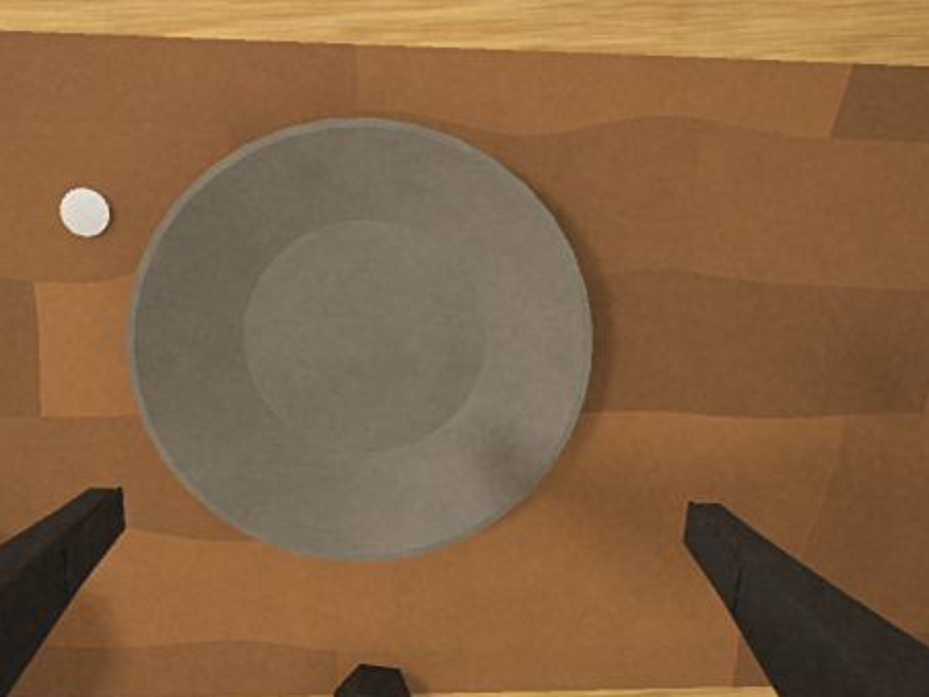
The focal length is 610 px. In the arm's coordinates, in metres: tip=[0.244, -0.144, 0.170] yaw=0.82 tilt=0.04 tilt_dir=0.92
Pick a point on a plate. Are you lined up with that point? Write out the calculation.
Plate: pixel (359, 339)
Where the gripper would land: (400, 321)
Gap right in the image ≈ -0.016 m
Gap up in the image ≈ -0.008 m
Image right, in the arm's axes = (cos(yaw), sin(yaw)) = (cos(0.82), sin(0.82)) = (0.682, 0.731)
Image up, in the arm's axes = (-sin(yaw), cos(yaw)) = (-0.731, 0.682)
Move = gap right × image right + gap up × image up = -0.016 × (0.682, 0.731) + (-0.008) × (-0.731, 0.682) = (-0.005, -0.017) m
New position = tip + move = (0.244, -0.144) + (-0.005, -0.017) = (0.239, -0.161) m
Length of the move = √((-0.005)² + (-0.017)²) = 0.018 m
Lined up (within 0.02 m)? 0.018 < 0.02, so yes
